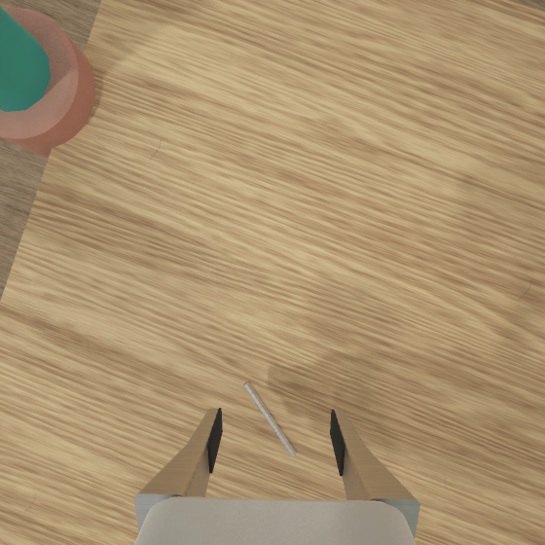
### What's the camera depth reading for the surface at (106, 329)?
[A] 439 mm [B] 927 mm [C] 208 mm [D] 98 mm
[C]

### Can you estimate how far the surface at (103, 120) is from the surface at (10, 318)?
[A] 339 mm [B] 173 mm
[B]

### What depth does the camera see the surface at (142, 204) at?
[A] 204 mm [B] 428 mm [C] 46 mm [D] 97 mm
[A]

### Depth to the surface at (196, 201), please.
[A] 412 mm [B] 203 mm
[B]

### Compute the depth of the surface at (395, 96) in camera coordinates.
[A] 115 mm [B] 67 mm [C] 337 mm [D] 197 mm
[D]

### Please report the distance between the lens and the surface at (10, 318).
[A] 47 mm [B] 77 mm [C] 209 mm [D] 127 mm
[C]

